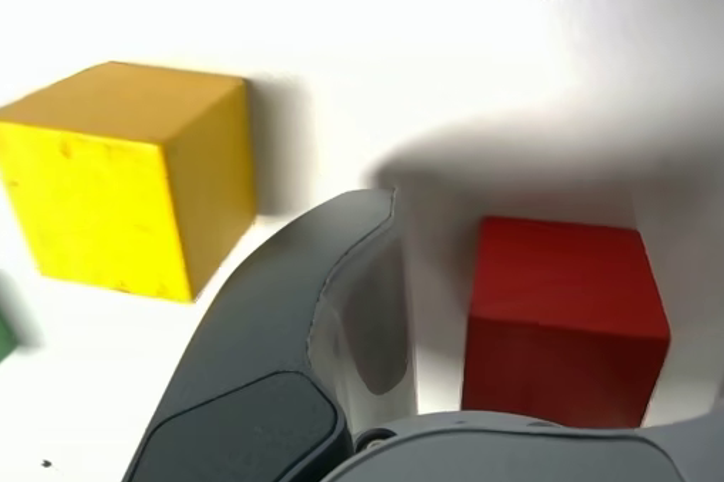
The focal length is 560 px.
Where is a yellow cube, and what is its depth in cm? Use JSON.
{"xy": [124, 162], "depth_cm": 10.9}
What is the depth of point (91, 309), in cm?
19.9
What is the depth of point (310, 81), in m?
0.134
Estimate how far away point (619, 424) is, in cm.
12.1
